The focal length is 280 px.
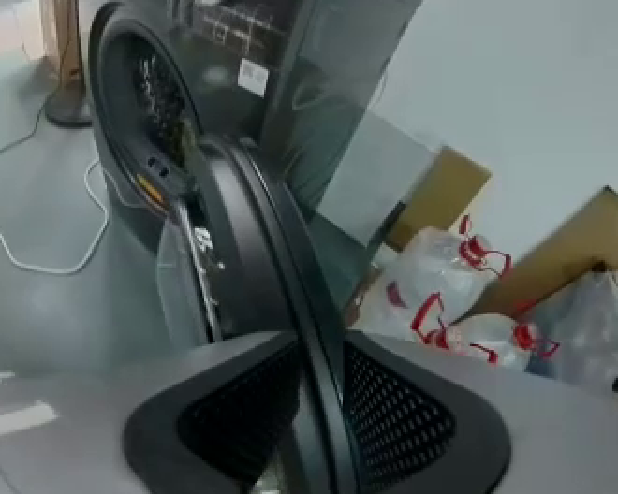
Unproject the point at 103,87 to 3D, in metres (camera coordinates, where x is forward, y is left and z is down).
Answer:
(0.522, 0.500, -0.360)

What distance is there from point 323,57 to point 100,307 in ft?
2.782

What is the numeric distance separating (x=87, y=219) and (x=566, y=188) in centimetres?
161.3

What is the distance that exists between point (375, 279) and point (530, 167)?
684 millimetres

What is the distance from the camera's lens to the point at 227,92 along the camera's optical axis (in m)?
0.315

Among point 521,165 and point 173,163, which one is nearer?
point 173,163

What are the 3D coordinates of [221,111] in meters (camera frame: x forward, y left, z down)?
(0.341, 0.120, -0.179)

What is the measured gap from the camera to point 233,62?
278 mm

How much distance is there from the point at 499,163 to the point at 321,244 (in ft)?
2.290

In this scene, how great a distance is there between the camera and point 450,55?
67.2 centimetres

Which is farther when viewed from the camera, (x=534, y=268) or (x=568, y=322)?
(x=534, y=268)

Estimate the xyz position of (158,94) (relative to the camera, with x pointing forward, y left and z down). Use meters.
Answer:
(0.673, 0.437, -0.417)

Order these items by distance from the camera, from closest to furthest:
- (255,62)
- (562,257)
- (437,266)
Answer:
1. (255,62)
2. (437,266)
3. (562,257)

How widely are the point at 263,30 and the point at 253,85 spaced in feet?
0.214

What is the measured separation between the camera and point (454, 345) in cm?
47.5

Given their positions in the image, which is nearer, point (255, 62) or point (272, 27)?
point (272, 27)

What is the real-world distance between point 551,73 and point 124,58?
3.757 ft

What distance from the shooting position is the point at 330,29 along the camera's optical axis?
0.917ft

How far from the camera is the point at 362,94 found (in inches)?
22.89

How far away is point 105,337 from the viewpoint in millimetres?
685

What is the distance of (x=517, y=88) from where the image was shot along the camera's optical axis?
0.628 metres

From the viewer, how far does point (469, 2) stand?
0.544 metres

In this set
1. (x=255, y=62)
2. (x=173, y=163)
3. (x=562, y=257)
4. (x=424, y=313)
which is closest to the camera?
(x=255, y=62)
